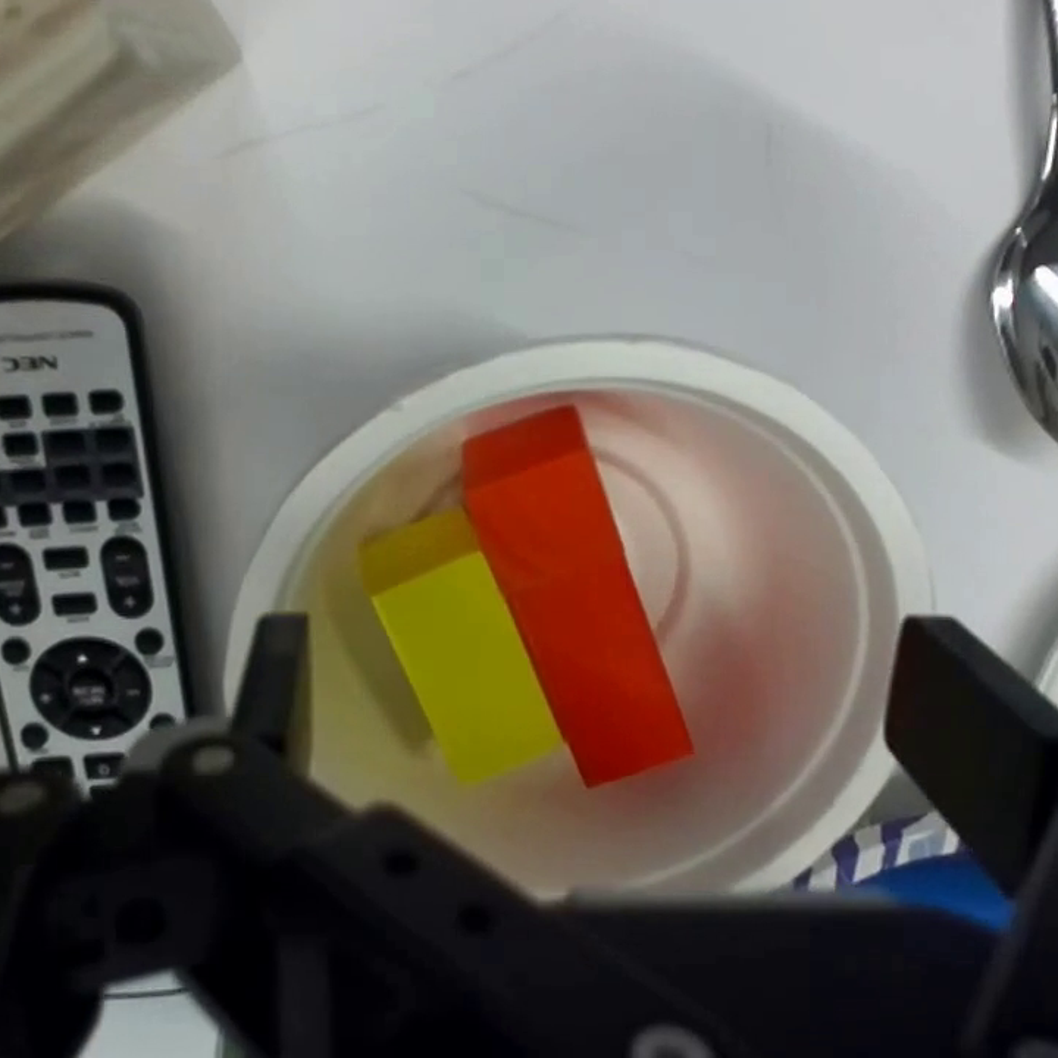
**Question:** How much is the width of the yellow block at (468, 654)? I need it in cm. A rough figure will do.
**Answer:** around 3 centimeters

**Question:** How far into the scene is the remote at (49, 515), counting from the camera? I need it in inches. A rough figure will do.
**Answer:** around 10 inches

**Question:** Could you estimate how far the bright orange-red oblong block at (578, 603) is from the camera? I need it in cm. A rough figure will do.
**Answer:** around 25 centimeters

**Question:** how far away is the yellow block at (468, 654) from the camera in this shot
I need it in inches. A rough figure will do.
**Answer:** around 10 inches

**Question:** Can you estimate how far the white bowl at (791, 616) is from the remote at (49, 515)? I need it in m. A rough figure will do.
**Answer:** around 0.18 meters

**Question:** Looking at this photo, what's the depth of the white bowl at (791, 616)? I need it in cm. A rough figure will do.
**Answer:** around 26 centimeters

